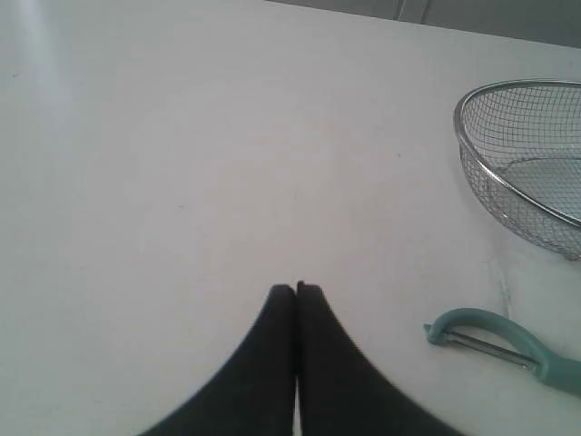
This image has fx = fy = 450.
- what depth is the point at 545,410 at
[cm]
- 24.5cm
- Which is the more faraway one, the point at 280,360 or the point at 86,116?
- The point at 86,116
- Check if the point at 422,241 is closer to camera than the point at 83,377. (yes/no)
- No
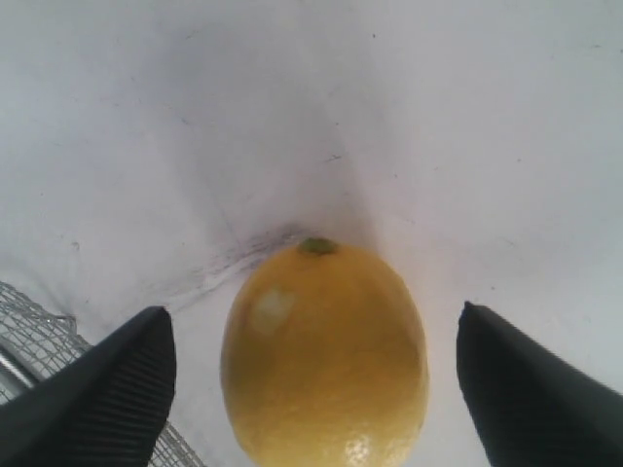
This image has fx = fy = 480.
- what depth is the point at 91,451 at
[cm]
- 7.8cm
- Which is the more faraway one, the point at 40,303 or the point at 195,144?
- The point at 40,303
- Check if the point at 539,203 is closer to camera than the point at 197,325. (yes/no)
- Yes
